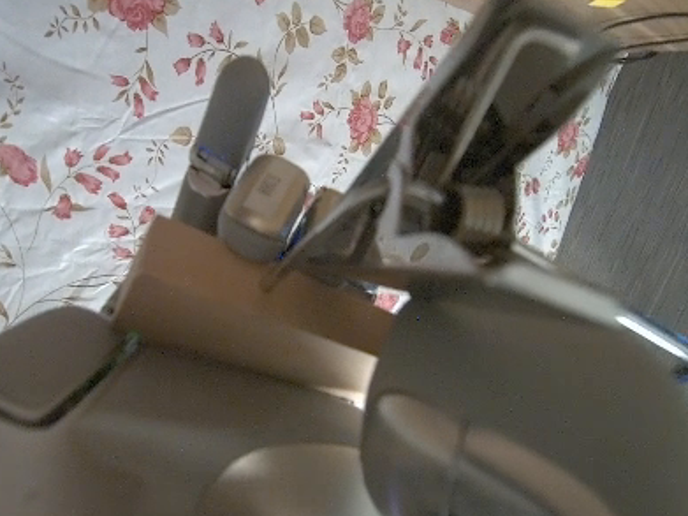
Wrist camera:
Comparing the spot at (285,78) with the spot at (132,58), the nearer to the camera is the spot at (132,58).
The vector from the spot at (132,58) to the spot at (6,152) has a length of 0.157 metres.
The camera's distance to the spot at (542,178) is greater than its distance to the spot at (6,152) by 0.640 metres.
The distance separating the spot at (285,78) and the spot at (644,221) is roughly 2.055 metres.
